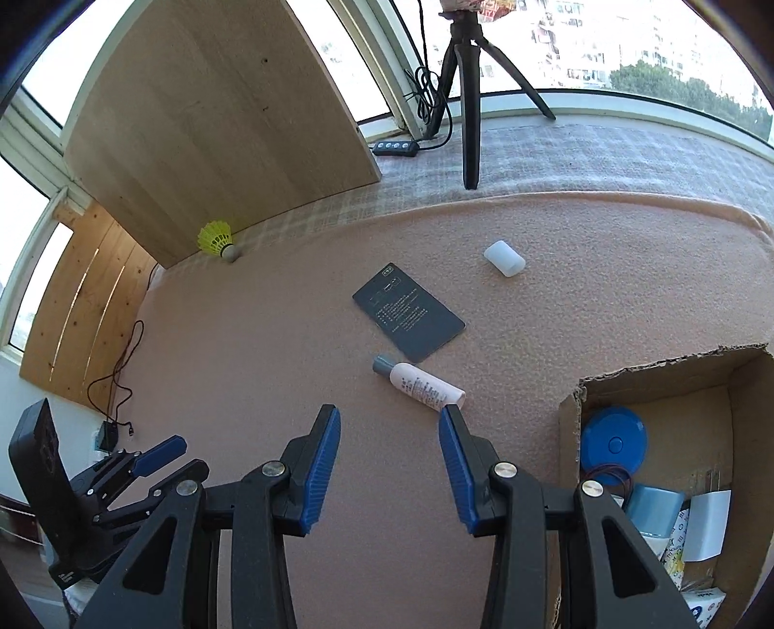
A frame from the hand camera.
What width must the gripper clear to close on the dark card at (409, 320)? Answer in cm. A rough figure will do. 5 centimetres.
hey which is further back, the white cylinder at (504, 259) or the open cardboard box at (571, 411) The white cylinder.
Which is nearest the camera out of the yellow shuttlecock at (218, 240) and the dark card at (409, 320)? The dark card.
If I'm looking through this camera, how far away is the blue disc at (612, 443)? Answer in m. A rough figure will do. 0.13 metres.
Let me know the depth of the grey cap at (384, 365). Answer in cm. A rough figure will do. 22 centimetres.
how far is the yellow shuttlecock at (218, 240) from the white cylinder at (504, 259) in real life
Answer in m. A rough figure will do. 0.40 metres.
